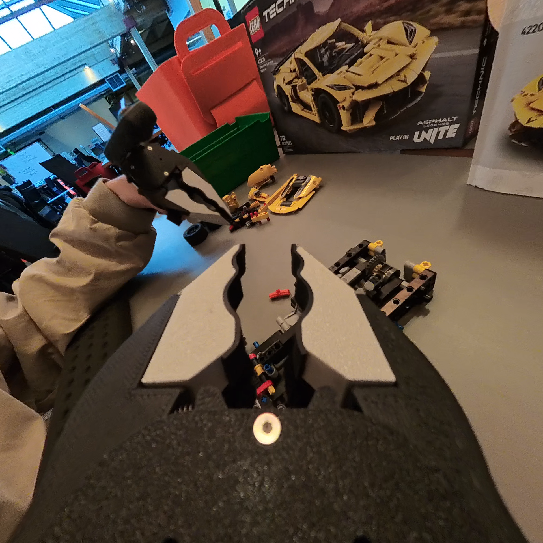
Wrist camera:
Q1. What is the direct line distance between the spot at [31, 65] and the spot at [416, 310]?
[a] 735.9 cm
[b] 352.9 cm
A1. a

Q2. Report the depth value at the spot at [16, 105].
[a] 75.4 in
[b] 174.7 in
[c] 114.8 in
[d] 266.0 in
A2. b

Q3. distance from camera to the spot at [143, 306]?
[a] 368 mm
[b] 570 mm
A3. a

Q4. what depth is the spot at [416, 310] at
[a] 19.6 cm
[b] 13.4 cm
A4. a

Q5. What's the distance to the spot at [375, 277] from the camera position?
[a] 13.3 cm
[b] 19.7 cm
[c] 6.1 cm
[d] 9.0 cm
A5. b

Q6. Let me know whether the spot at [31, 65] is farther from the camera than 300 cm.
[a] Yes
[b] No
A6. a

